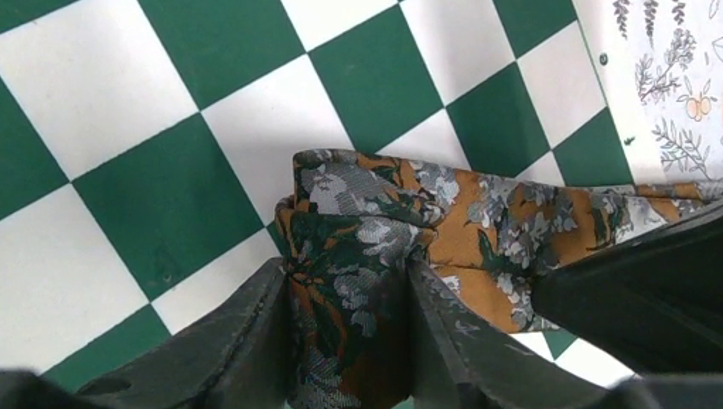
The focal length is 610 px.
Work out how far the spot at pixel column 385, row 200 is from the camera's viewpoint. 129 mm
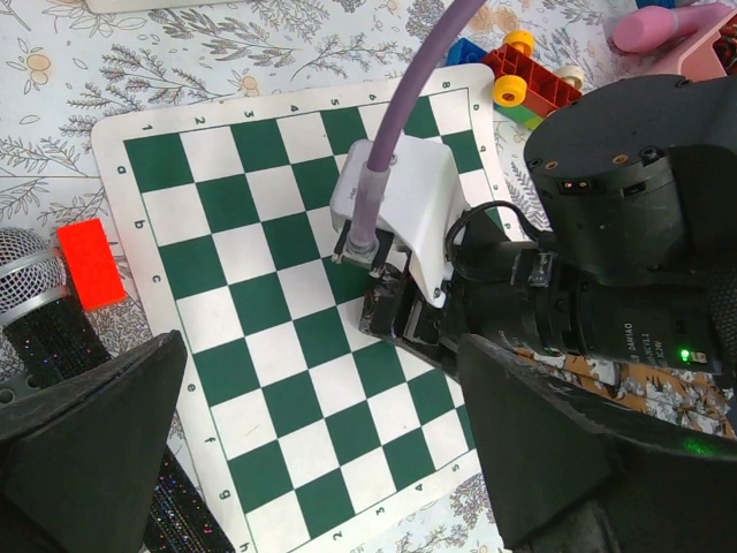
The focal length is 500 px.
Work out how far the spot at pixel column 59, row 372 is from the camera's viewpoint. 246 mm
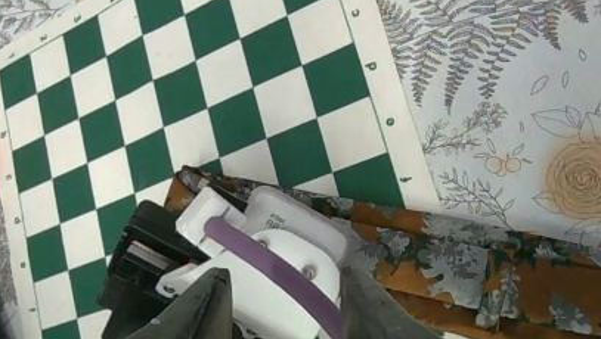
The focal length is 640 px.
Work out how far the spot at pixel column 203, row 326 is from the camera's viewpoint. 107 mm
